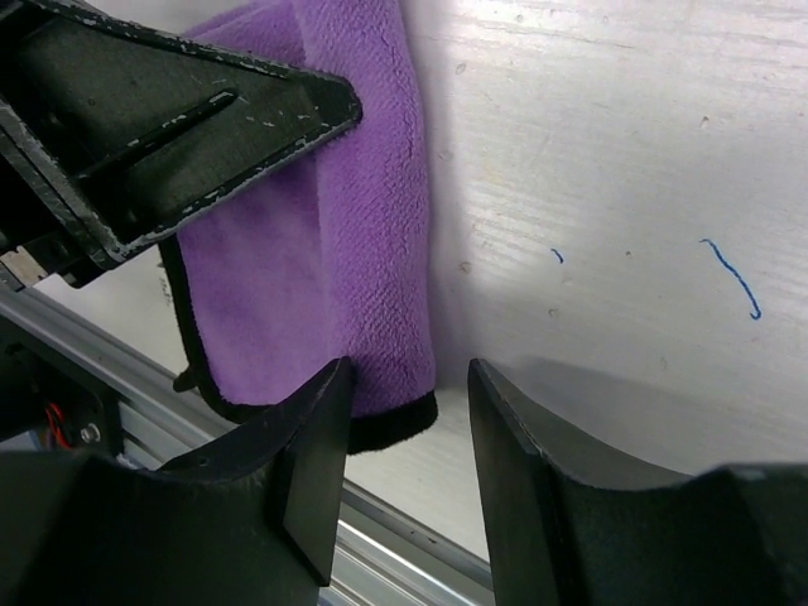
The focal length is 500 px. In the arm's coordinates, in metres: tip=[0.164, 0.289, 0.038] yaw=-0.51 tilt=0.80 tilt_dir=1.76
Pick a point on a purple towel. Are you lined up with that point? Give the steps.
Purple towel: pixel (301, 274)
Where the gripper would land, going straight down: (433, 356)
Error right in the image ≈ -0.053 m
Error up in the image ≈ 0.021 m
Image right, in the arm's axes = (cos(yaw), sin(yaw)) = (cos(-0.51), sin(-0.51)) = (0.873, -0.488)
Image up, in the arm's axes = (-sin(yaw), cos(yaw)) = (0.488, 0.873)
Move = error right × image right + error up × image up = -0.053 × (0.873, -0.488) + 0.021 × (0.488, 0.873) = (-0.036, 0.044) m
New position = tip + move = (0.164, 0.289) + (-0.036, 0.044) = (0.128, 0.333) m
Length of the move = √((-0.036)² + 0.044²) = 0.057 m
Lined up (within 0.02 m)? 0.057 ≥ 0.02, so no
